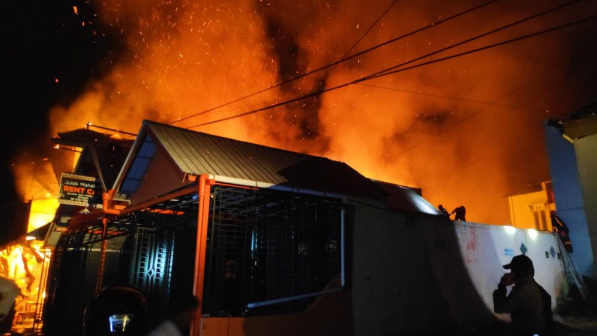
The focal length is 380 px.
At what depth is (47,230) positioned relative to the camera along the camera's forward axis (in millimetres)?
14453

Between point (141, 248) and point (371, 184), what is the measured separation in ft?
20.5

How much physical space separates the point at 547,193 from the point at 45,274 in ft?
82.2

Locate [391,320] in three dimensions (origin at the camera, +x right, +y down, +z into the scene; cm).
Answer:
(192, 316, 793)

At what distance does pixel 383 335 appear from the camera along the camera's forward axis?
7.71 m

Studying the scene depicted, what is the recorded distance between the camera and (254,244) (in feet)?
27.4

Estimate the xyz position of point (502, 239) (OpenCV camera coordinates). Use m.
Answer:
(5.93, 2.06, 11.14)

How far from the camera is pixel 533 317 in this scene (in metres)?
4.21

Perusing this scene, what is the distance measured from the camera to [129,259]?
12281 mm

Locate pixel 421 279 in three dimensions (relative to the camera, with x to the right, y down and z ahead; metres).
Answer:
(2.79, 2.53, 8.74)

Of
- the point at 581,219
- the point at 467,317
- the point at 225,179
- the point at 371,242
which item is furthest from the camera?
the point at 581,219

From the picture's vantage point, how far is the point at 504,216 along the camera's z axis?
26125 mm

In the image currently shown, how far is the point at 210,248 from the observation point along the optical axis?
6215 mm

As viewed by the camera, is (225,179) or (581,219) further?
(581,219)

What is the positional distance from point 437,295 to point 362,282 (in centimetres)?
245

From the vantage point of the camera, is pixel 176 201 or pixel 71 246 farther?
pixel 71 246

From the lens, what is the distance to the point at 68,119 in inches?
912

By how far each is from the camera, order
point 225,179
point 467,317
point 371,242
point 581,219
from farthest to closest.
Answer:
point 581,219 → point 467,317 → point 371,242 → point 225,179

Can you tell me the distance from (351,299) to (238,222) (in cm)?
388

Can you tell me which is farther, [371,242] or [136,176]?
[136,176]

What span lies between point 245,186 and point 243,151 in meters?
1.84

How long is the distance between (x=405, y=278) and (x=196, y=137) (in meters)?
5.46

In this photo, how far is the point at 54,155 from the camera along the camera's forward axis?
20.9 m
